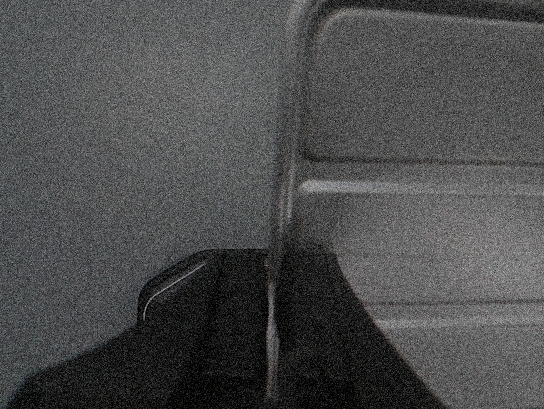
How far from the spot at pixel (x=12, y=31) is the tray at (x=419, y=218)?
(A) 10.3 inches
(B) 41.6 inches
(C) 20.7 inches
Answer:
B
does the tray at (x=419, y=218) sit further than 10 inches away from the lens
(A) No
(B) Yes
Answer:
A
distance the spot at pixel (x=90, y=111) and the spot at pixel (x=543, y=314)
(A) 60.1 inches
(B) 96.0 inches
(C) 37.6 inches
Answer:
C
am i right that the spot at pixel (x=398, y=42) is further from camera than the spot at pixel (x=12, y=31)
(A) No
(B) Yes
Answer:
A
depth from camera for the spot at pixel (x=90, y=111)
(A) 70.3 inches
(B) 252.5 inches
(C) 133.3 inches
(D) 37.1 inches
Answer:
D
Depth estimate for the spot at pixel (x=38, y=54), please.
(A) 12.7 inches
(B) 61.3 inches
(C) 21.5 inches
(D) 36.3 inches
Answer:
D
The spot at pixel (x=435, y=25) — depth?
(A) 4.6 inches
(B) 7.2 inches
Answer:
A
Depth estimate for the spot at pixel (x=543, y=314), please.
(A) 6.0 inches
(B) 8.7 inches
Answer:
A
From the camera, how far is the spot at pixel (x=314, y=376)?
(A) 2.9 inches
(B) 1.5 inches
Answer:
A
